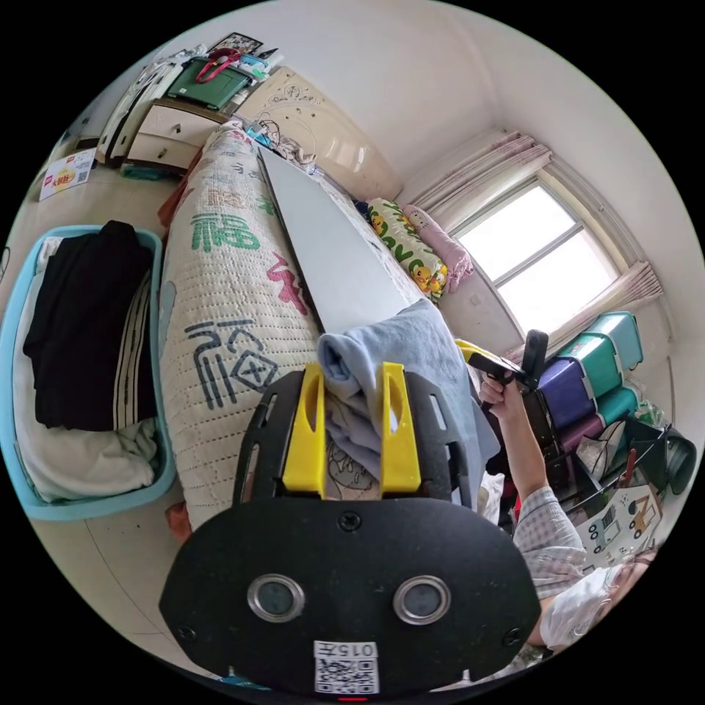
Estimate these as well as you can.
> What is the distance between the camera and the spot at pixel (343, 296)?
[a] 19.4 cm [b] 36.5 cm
b
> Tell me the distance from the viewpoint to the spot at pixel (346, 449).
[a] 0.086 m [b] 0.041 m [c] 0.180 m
c
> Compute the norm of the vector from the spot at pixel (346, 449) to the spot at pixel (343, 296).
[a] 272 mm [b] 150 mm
a
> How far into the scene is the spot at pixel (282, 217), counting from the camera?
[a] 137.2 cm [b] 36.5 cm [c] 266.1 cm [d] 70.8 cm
b
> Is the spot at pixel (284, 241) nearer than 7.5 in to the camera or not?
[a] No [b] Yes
a
